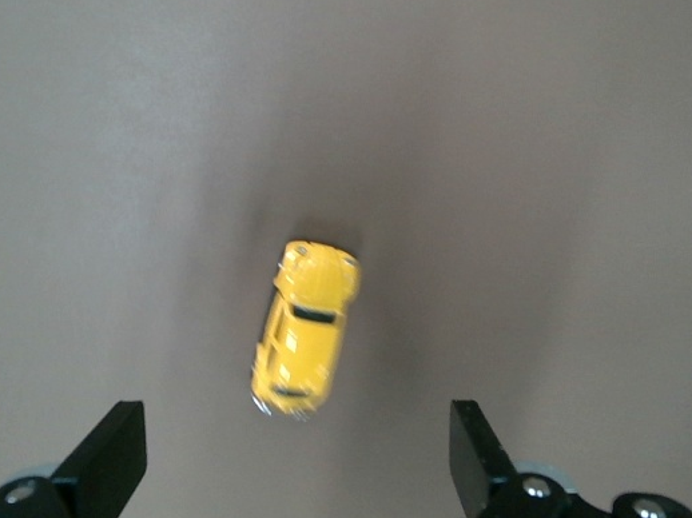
**how far the yellow beetle car at [317, 282] from gripper fingers
(in m) Roughly is fine. Return JSON.**
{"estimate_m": 0.13}

